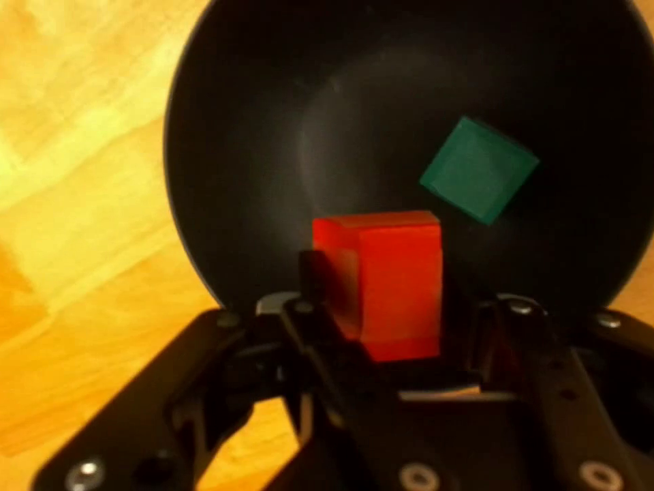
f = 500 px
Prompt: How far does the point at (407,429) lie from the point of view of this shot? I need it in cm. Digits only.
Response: 7.7

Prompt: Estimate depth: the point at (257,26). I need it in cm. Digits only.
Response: 19.3

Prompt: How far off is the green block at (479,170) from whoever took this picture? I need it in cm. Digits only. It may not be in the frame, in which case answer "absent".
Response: 20.1

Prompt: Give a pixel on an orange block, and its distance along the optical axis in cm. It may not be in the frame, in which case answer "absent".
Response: (400,286), 14.1 centimeters

